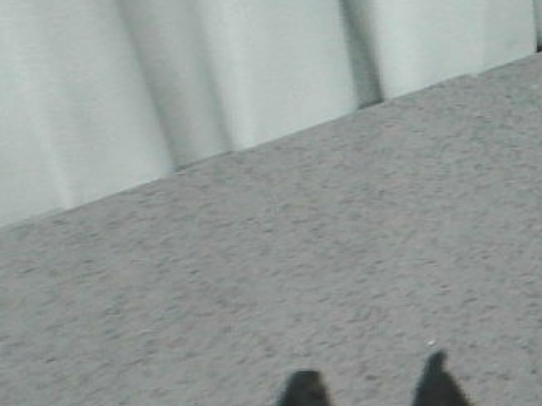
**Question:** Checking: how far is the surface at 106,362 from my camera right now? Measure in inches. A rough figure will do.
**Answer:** 16

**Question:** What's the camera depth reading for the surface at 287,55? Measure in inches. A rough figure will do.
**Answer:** 20

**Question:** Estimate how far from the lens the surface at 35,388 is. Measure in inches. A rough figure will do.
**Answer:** 16

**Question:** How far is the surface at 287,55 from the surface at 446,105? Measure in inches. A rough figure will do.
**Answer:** 5

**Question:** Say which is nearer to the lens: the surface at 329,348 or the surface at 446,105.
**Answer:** surface at 329,348

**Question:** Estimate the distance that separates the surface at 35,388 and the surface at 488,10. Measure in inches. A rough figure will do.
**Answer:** 14

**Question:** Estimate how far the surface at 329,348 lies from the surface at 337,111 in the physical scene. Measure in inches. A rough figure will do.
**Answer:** 8

